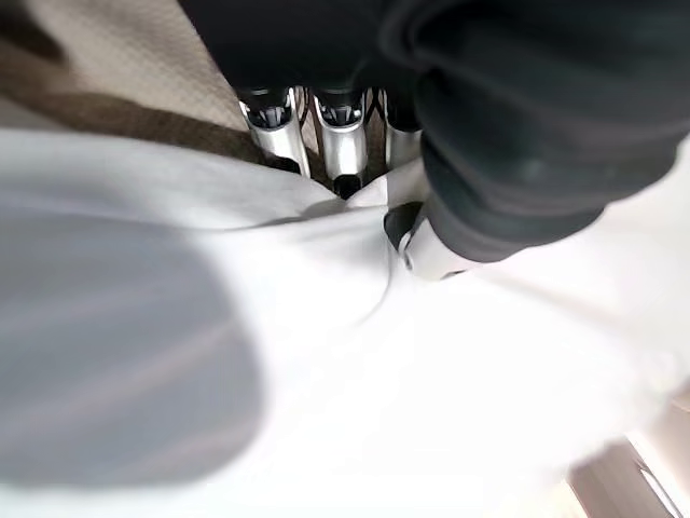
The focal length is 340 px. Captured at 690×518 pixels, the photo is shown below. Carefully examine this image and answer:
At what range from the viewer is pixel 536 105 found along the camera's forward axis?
71mm

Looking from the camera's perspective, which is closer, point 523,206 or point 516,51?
point 516,51

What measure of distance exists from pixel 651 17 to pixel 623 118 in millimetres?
17

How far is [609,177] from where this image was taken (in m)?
0.09

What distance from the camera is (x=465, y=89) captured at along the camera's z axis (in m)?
0.08

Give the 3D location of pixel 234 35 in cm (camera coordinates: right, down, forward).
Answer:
(-3.9, -8.0, 11.1)

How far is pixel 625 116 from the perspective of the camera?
0.219ft

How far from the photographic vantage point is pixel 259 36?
0.11m

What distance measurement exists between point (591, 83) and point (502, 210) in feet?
0.14

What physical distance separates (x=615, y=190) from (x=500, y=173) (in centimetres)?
3.1

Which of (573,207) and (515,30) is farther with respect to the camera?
(573,207)

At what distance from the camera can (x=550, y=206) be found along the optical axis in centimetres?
9.6

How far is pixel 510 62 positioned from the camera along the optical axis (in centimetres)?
6.8

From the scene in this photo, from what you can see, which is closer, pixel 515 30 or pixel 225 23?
pixel 515 30

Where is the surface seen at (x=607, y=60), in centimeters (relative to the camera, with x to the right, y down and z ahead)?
(4.6, -4.0, 6.1)

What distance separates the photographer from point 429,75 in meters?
0.09

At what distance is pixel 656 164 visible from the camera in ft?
0.27

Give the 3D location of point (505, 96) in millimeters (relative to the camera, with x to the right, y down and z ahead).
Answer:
(33, -40, 74)

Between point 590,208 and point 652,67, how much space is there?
48 millimetres

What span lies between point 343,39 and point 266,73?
4.1cm
